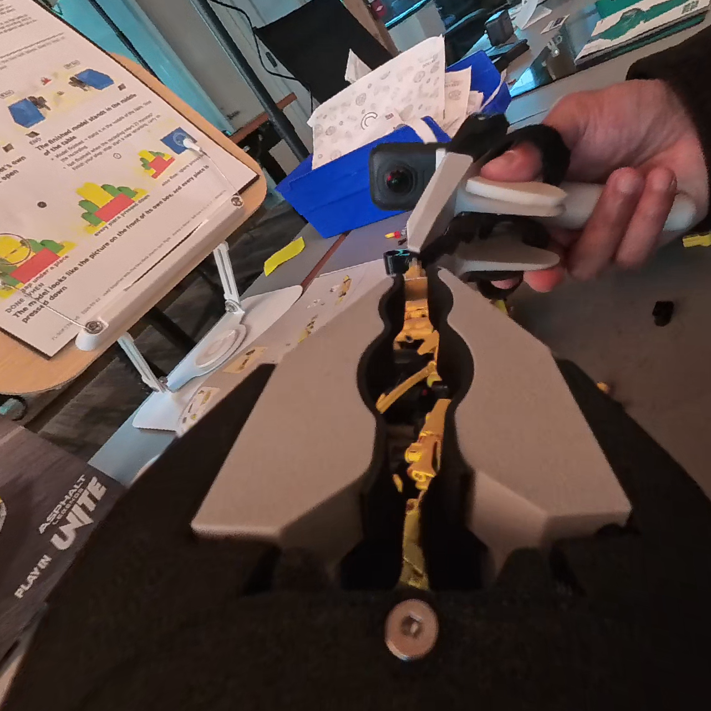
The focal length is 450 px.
Input: What is the depth value of point <689, 11>?
(a) 913 mm (b) 1694 mm (c) 3144 mm (d) 492 mm
Output: d
Input: Identify whichever of the yellow-black subassembly near <417, 396> and point <283, 232> lies farther from the camera.
(a) point <283, 232> (b) the yellow-black subassembly near <417, 396>
Output: a
Input: What distance is point <100, 277> from the camera at?
(a) 1084 mm (b) 280 mm (c) 691 mm (d) 440 mm
Output: d
Input: Find the distance between the yellow-black subassembly near <417, 396> and point <689, 11>.
(a) 390 mm (b) 669 mm
Output: b
Input: Point <538, 411> nearer to the lens than point <18, 658>?
(a) Yes (b) No
Output: a
